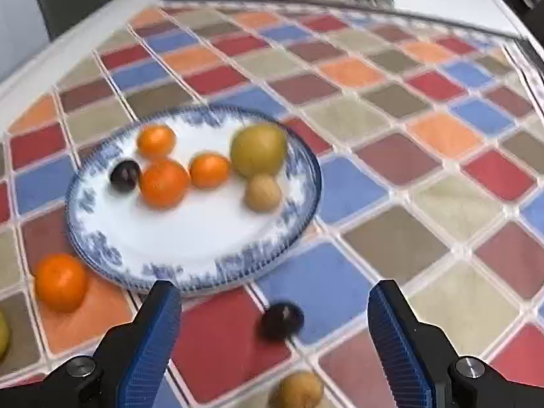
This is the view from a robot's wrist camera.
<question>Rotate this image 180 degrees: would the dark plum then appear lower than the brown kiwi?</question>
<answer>Yes.</answer>
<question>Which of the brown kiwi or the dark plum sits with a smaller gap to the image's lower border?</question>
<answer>The brown kiwi.</answer>
